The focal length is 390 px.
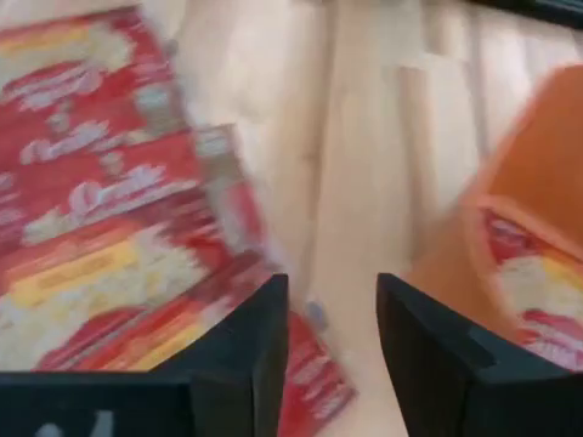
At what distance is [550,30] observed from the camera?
1.451 feet

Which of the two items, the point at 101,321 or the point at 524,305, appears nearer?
the point at 101,321

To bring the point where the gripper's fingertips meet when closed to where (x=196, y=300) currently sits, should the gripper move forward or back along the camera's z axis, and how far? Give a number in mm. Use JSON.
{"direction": "forward", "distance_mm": 126}

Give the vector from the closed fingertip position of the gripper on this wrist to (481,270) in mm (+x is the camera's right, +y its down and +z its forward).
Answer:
(62, 1, 46)

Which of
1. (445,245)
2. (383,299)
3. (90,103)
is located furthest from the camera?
(90,103)

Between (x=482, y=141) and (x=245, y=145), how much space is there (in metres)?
0.207

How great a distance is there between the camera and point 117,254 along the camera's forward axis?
24.1cm

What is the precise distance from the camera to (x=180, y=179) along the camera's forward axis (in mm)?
271

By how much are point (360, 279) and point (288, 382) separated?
8.1 cm

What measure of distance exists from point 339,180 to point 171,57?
17.1 cm

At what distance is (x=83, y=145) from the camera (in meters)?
0.272

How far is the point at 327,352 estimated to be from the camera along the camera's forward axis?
0.234 m

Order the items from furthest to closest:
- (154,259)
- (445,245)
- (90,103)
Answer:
(90,103)
(154,259)
(445,245)

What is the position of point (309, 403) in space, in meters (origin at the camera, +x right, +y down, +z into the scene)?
(0.010, 0.104, 0.219)

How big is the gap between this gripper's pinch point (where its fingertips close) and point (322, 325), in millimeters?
143

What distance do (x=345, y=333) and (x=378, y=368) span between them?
2.8 centimetres

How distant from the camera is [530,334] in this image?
0.251 metres

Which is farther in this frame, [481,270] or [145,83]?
[145,83]

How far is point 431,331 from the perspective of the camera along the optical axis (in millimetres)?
71

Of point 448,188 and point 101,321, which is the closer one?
point 101,321

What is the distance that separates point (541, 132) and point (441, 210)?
0.275 ft

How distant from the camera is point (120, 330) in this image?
0.221 m

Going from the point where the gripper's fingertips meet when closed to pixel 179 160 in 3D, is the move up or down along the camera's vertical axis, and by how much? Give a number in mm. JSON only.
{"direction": "up", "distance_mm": 59}

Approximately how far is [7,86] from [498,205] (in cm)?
37.2

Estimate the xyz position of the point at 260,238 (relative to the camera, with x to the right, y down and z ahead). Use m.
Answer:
(-0.020, 0.013, 0.262)

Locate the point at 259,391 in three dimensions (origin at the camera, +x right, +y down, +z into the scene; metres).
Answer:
(-0.005, 0.028, 0.064)

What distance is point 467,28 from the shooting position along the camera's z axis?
0.412 metres
